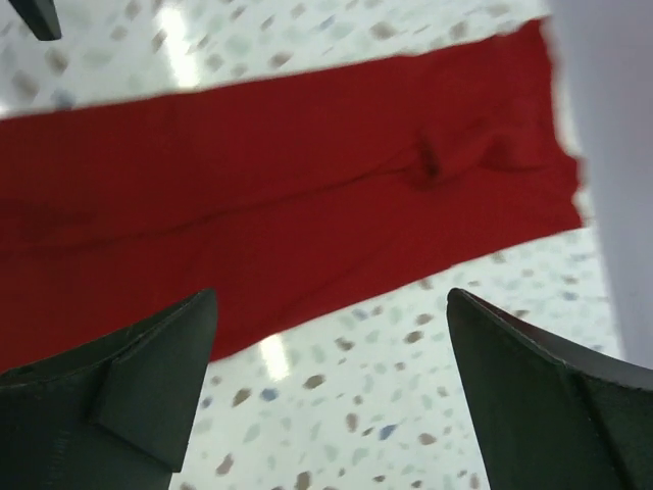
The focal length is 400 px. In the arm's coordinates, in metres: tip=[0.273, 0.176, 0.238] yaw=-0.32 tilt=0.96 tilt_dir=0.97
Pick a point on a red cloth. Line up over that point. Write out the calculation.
Red cloth: pixel (304, 194)
Going straight down, the gripper lands at: (238, 277)
Offset right in the image ≈ 0.062 m
Offset up in the image ≈ 0.080 m
Image right, in the arm's axes = (cos(yaw), sin(yaw)) = (cos(-0.32), sin(-0.32)) = (0.949, -0.315)
Image up, in the arm's axes = (-sin(yaw), cos(yaw)) = (0.315, 0.949)
Move = offset right × image right + offset up × image up = 0.062 × (0.949, -0.315) + 0.080 × (0.315, 0.949) = (0.084, 0.056) m
Goal = tip + move = (0.273, 0.176) + (0.084, 0.056) = (0.357, 0.232) m
Length of the move = √(0.084² + 0.056²) = 0.101 m
Lined up before moving (within 0.02 m)? 0.101 ≥ 0.02, so no
